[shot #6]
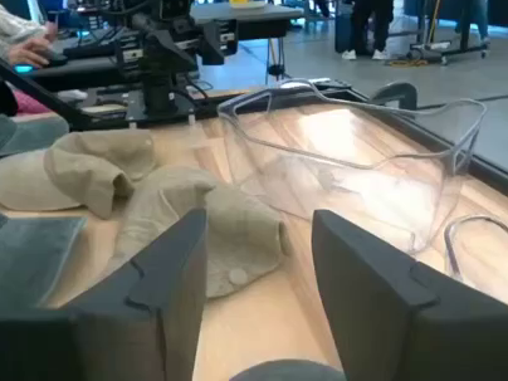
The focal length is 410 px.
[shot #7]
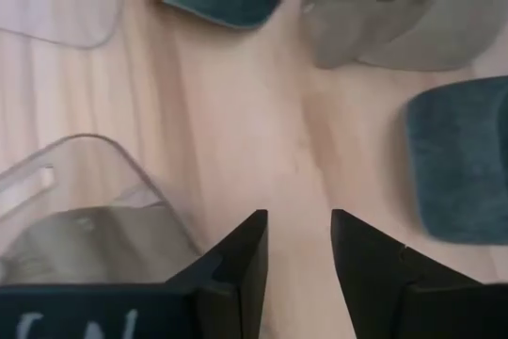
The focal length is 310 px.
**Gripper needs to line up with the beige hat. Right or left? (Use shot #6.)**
left

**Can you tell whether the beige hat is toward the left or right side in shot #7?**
right

